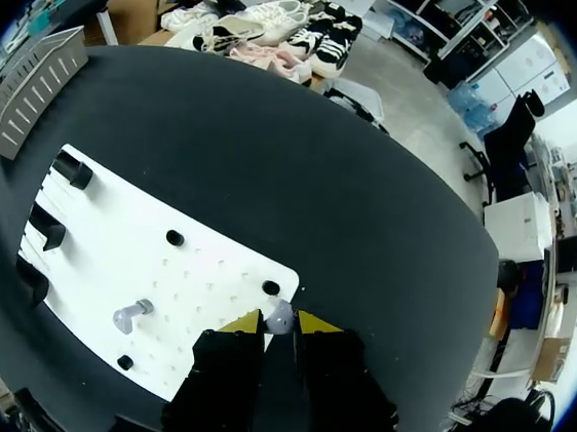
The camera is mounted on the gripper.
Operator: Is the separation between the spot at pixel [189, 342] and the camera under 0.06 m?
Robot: no
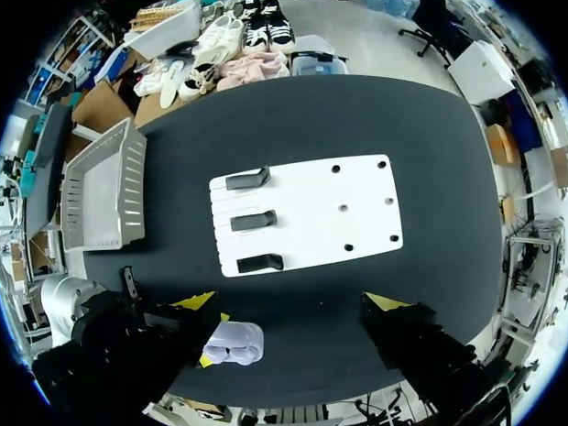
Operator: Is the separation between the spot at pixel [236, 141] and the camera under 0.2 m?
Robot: no
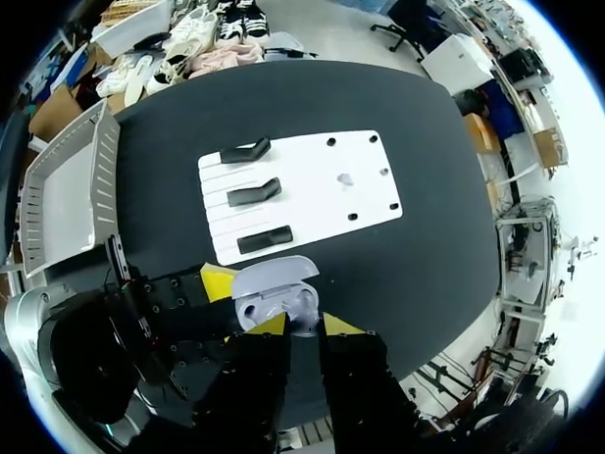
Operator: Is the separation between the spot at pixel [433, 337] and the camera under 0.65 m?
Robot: yes
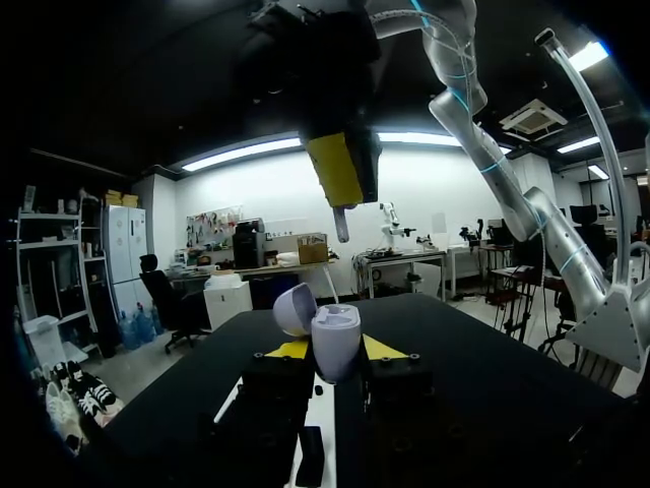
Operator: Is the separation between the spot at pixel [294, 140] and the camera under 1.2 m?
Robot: no
